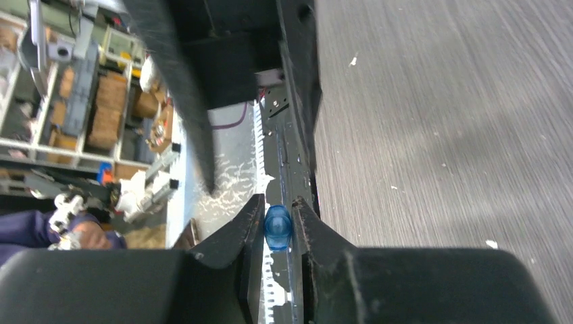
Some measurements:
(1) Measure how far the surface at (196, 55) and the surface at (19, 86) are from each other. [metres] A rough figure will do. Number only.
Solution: 4.2
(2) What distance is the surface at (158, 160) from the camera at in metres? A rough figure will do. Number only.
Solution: 0.9
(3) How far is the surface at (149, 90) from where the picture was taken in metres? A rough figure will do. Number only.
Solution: 3.5
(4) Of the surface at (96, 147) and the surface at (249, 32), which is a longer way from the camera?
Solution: surface at (96, 147)
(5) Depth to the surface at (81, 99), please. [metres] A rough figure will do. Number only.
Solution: 3.3
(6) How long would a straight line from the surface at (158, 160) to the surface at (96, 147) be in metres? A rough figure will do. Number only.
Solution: 3.2
